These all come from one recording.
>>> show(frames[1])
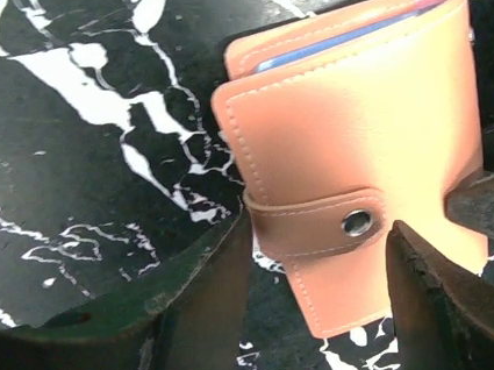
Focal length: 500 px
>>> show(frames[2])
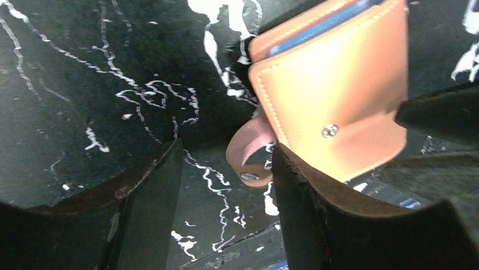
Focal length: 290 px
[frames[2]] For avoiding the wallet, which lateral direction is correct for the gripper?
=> Left
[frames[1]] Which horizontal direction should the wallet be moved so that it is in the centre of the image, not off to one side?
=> Left
